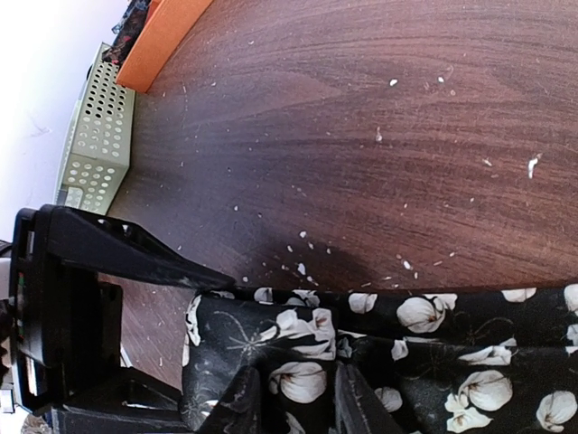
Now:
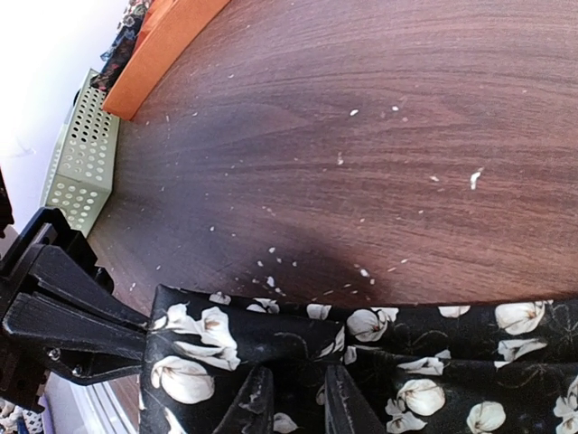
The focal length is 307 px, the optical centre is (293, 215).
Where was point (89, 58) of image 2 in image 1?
[101, 32]
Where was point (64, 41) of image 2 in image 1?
[74, 17]
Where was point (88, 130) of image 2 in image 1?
[103, 105]
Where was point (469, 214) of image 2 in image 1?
[525, 206]
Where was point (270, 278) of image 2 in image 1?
[301, 264]
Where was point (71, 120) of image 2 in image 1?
[84, 96]
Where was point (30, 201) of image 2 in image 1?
[47, 180]
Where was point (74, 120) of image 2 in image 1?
[87, 96]
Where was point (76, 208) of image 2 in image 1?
[93, 186]
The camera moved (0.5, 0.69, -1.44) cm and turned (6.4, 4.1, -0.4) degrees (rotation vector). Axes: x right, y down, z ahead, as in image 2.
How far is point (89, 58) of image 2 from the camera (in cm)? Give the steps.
Same point in image 1: (101, 32)
Lens distortion: too large to triangulate
Depth by eye ≈ 55.4 cm
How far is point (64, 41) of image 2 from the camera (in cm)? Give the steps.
Same point in image 1: (74, 17)
Lens distortion: too large to triangulate
Depth by eye ≈ 49.8 cm
